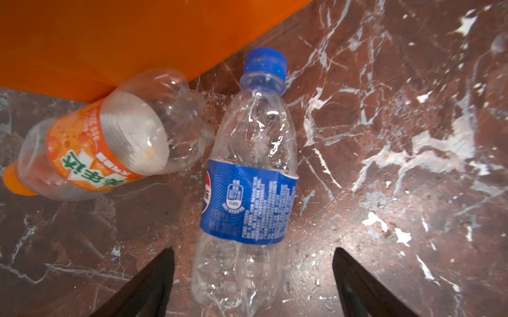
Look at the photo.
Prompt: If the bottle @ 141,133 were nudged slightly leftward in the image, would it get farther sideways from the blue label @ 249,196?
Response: yes

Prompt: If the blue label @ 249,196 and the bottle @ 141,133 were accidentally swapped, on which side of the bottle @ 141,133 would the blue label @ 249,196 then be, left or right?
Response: left

